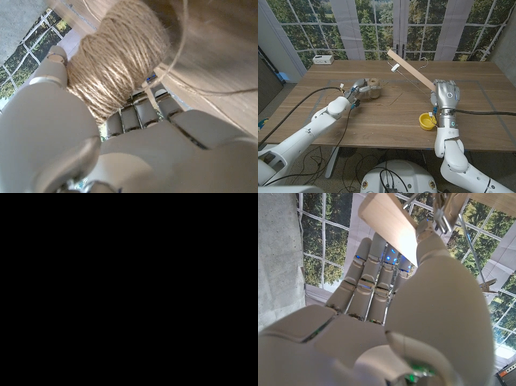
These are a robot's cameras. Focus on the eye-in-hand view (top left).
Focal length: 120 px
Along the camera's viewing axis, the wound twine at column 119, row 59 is 8.7 centimeters out.
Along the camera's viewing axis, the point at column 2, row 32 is 66.2 centimeters out.
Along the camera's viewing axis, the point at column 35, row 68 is 65.7 centimeters out.
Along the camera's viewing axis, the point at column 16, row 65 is 67.9 centimeters out.
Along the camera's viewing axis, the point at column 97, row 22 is 27.4 centimeters out.
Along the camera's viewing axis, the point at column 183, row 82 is 19.3 centimeters out.
